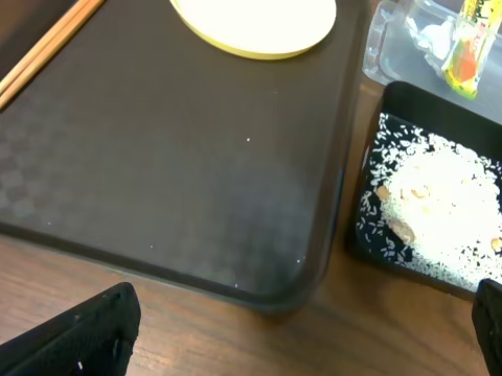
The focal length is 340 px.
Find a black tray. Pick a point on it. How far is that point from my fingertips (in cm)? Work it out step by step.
Where the fingertips would meet: pixel (298, 310), depth ≈ 9.5 cm
Black tray: pixel (157, 162), depth ≈ 27.8 cm
Ahead = object depth − fingertip depth = 27.8 − 9.5 = 18.3 cm
Right of the fingertips ≈ -11.6 cm
Down from the fingertips ≈ -5.4 cm
Distance = √(ahead² + right² + down²) = √(18.3² + (-11.6)² + (-5.4)²) = 22.3 cm
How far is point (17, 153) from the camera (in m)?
0.253
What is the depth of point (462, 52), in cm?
36.7
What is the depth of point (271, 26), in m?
0.368
